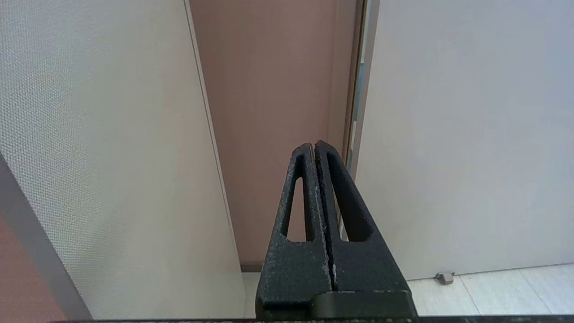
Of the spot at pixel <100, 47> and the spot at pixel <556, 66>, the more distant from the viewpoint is the spot at pixel <556, 66>.
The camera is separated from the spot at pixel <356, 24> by 52.9 cm.
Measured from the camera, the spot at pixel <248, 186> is 76.8 cm away.
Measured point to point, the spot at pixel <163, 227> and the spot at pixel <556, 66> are 68.4 cm apart.
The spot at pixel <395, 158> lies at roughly 61.2 cm from the camera.
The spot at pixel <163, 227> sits 33.5 cm from the camera.
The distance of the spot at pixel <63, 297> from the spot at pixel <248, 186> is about 57.6 cm.
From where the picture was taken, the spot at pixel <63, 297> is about 19.5 cm away.
